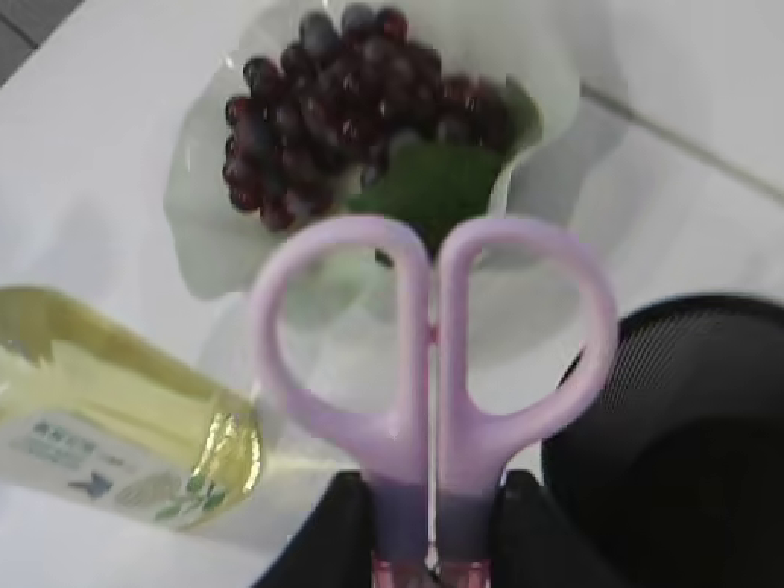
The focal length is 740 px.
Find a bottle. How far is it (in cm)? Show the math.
Position in the image: (85, 420)
Opposite edges: (75, 500), (142, 340)
Apparent size = √((142 - 75)² + (500 - 340)²) = 173 px
Real size ≈ 6.8 cm
Distance from the camera = focal length · real size / apparent size = 740 · 6.8 / 173 = 29.1 cm
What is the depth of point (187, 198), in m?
0.405
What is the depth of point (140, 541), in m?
0.379
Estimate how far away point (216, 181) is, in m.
0.411
